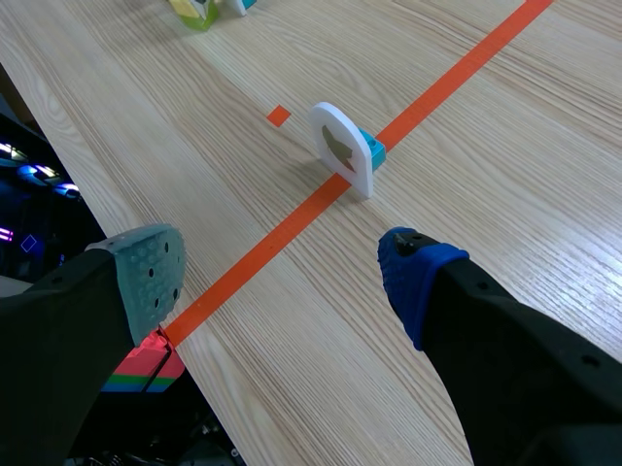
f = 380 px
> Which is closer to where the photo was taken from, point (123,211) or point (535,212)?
point (535,212)
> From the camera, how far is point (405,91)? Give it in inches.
about 13.9 inches
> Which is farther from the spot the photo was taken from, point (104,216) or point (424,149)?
point (104,216)
